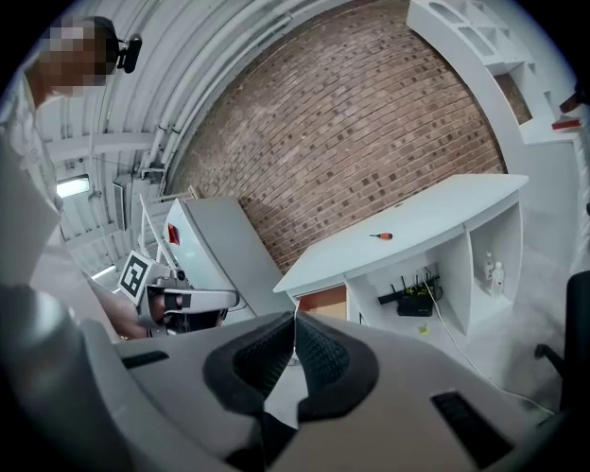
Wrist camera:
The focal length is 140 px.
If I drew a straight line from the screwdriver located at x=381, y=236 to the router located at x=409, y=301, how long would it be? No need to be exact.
79 cm.
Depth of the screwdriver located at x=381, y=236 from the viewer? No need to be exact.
53 cm.
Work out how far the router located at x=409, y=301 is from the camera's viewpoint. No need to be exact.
85 cm.
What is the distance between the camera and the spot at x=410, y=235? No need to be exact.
42 cm.
